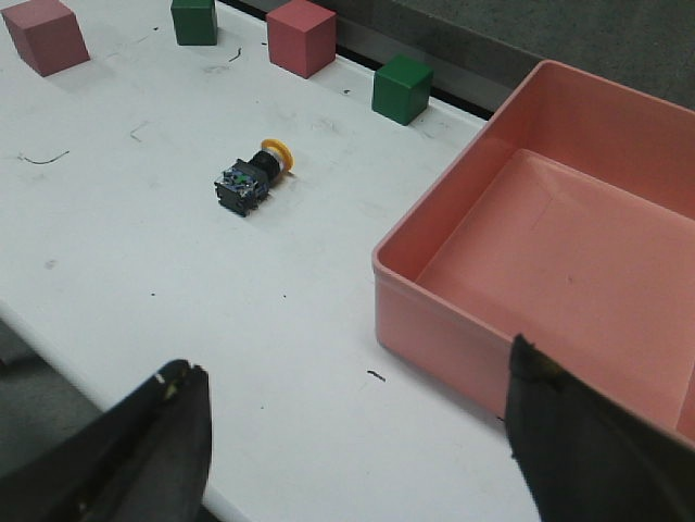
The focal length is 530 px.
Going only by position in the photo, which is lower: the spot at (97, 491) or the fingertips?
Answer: The spot at (97, 491).
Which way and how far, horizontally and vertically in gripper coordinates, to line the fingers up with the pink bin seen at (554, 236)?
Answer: 192 mm to the right and 96 mm down.
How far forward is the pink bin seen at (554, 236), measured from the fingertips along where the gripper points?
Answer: 381 mm.
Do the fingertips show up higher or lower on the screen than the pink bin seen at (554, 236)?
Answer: Lower.
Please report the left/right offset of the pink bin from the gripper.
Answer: 192 mm to the right.
